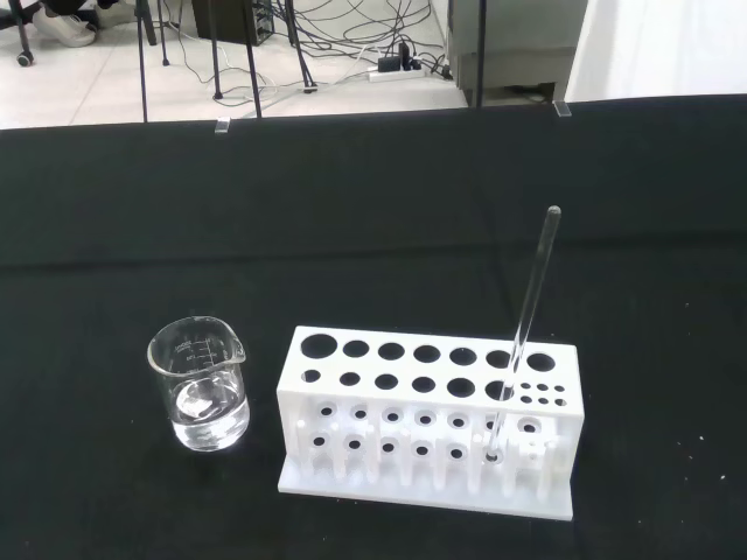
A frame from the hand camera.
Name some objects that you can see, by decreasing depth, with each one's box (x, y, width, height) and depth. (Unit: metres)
1. shoe: [33, 5, 63, 43]; 3.186 m
2. white power strip: [369, 66, 57, 17]; 2.862 m
3. glass beaker: [147, 316, 103, 136]; 0.612 m

